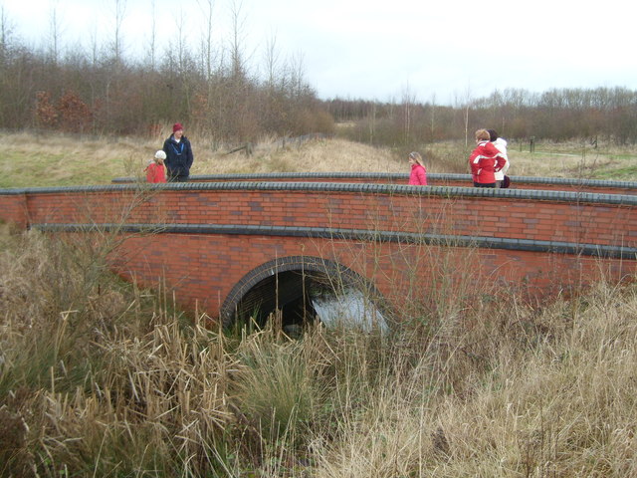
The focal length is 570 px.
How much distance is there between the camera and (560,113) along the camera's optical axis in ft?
123

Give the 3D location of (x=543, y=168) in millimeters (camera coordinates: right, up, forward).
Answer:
(8949, 2785, 22500)

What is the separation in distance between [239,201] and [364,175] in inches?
106

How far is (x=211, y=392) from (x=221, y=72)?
59.7ft

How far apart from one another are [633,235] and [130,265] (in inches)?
256

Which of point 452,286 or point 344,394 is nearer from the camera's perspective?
point 344,394

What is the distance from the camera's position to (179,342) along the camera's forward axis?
518 centimetres

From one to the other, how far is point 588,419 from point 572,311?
6.78 ft

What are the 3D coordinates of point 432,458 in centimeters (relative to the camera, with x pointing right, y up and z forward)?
(65, -125, 324)

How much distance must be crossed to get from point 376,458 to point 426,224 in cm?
357

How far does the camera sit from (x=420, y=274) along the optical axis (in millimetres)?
6008

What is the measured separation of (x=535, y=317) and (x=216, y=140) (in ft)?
52.3

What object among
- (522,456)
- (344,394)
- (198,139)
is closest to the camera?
(522,456)

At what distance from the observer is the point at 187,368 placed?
5.14 meters

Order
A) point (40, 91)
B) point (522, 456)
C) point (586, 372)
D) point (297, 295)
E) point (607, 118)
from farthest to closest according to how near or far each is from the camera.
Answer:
point (607, 118), point (40, 91), point (297, 295), point (586, 372), point (522, 456)

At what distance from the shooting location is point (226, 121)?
19.6 m

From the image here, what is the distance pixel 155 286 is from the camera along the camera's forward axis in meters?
8.20

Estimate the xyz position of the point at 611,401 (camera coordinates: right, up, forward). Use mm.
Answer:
(1760, -977, 3404)

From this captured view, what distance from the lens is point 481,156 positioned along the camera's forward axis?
6.82 meters

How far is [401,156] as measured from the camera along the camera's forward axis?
65.7ft

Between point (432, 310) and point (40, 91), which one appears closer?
point (432, 310)

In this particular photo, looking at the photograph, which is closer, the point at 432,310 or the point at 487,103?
the point at 432,310

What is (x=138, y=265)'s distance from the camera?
8289 millimetres
